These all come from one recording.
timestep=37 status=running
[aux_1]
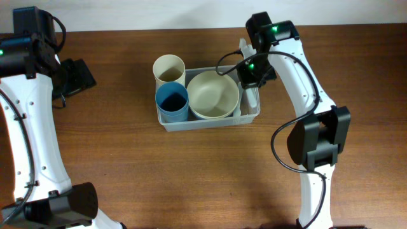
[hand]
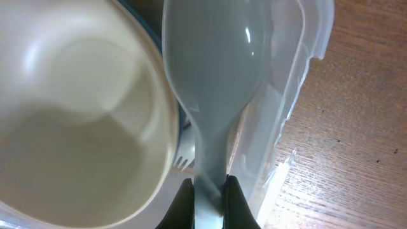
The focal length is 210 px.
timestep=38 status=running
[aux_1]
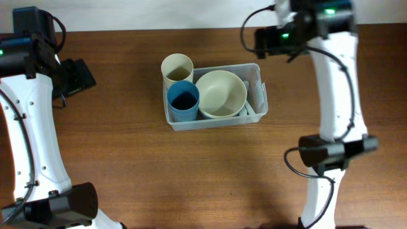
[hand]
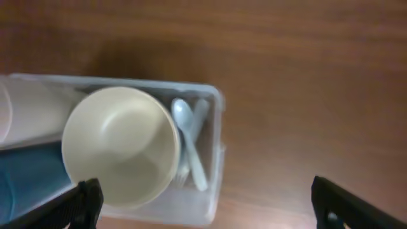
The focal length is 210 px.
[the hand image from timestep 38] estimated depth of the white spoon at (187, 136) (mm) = 363
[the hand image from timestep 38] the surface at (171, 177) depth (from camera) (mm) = 299
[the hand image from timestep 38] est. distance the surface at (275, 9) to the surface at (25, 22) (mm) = 478
